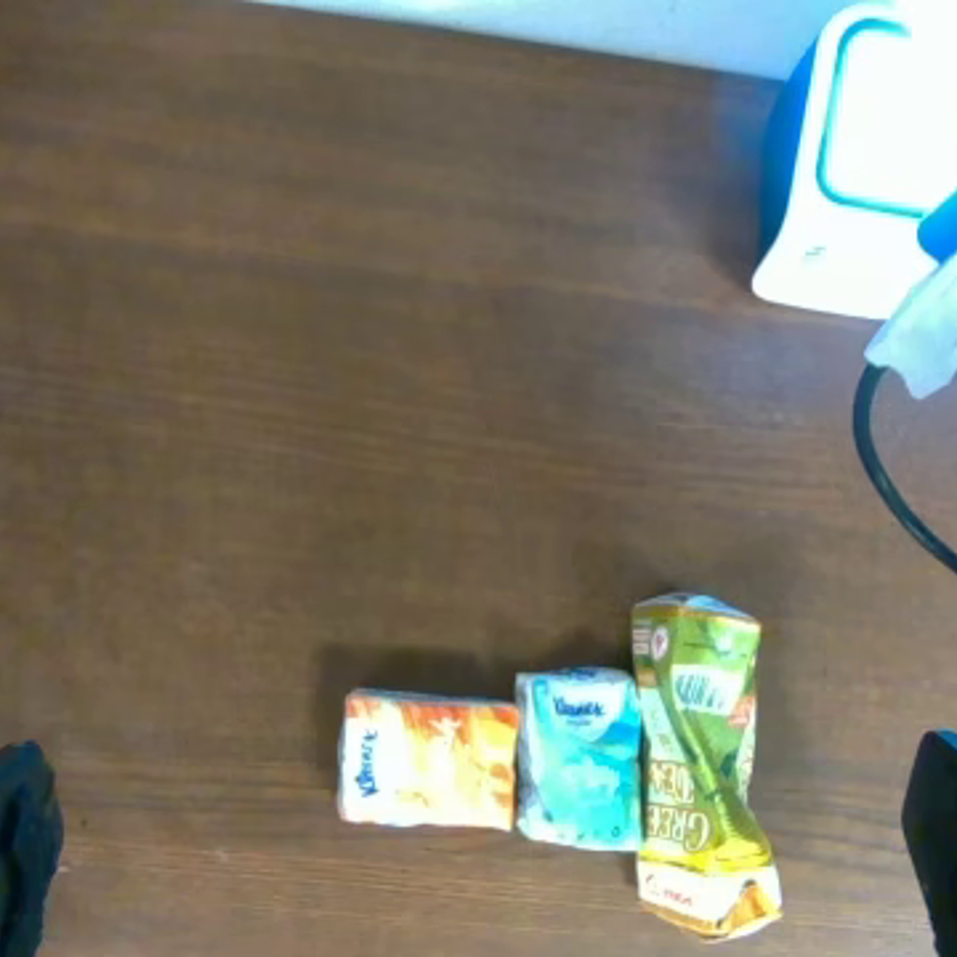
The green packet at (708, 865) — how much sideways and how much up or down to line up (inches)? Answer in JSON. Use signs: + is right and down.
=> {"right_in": 3.5, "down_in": 8.7}
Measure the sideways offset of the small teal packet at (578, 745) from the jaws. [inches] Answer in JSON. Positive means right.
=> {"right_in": 1.5}
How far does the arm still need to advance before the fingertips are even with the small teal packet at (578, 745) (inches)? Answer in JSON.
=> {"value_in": 8.3}
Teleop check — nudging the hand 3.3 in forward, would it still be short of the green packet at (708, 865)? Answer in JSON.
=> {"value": true}
